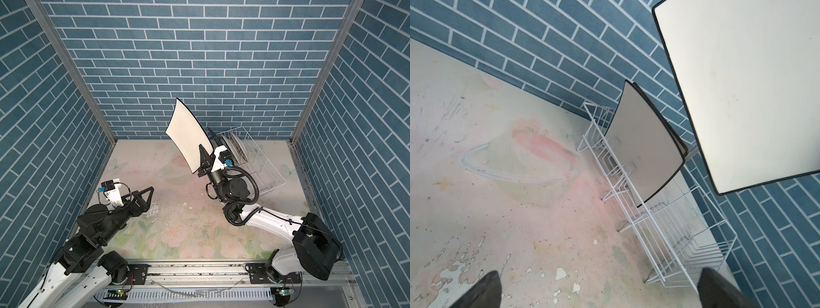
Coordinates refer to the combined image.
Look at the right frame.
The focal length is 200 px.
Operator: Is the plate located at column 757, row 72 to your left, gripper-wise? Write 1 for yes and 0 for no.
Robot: 0
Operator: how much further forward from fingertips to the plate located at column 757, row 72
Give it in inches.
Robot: 5.7 inches
